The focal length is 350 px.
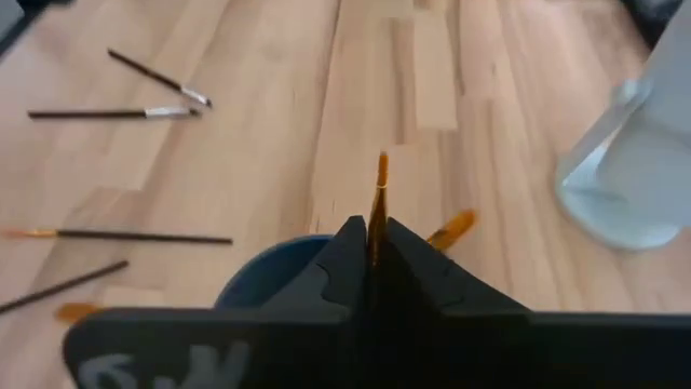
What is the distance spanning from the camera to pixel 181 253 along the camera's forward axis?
26.2 cm

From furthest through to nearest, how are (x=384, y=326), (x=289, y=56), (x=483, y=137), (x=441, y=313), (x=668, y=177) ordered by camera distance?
(x=289, y=56) > (x=483, y=137) > (x=668, y=177) > (x=384, y=326) > (x=441, y=313)

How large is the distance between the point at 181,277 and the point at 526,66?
0.42 meters

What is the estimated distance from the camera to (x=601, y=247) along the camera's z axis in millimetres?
287

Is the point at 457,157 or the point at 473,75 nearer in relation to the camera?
the point at 457,157

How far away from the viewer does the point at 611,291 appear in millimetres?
268

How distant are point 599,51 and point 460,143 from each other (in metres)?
0.25

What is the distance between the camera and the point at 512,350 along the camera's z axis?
0.127ft

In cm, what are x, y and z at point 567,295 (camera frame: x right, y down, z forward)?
(17.2, 7.6, 26.5)

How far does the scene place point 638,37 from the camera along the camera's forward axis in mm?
442

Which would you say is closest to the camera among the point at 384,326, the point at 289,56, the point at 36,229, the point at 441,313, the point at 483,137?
the point at 441,313

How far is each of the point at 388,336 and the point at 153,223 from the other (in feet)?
0.80

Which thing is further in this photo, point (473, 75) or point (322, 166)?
point (473, 75)

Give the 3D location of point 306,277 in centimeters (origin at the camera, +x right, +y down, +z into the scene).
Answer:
(-0.7, 1.6, 6.7)

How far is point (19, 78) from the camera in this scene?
34.2 cm

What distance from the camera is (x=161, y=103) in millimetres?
337

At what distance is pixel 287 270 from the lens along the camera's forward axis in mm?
146

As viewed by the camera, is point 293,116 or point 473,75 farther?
point 473,75

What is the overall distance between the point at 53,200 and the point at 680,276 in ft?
1.67

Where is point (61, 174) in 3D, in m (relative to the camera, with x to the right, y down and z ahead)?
(-0.237, -0.018, 0.290)

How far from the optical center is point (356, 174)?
30.8 cm

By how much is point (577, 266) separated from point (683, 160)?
105mm

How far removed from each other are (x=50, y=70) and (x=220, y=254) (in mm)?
281
